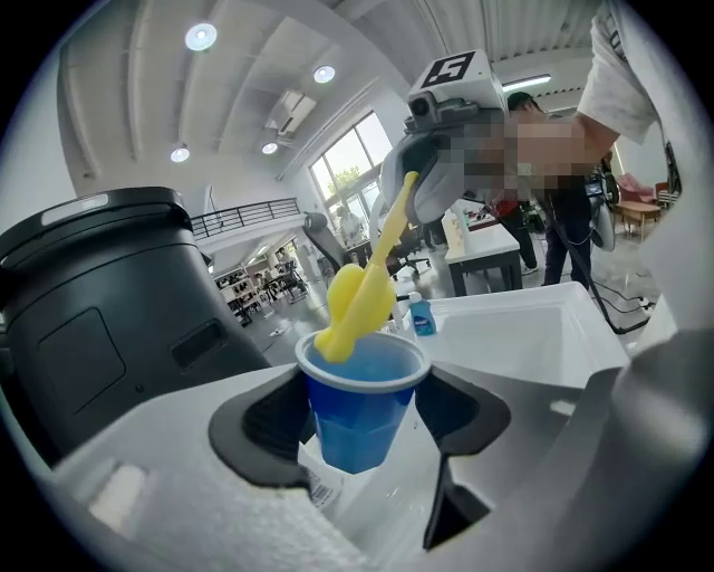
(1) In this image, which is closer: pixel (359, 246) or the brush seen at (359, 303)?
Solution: brush seen at (359, 303)
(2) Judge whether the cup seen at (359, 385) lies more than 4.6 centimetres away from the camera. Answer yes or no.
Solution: yes
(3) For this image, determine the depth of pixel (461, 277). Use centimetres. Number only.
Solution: 88.6
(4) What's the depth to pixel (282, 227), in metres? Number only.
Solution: 5.618
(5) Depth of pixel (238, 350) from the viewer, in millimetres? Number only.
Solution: 321
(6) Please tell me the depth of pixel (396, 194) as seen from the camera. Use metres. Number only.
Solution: 0.118
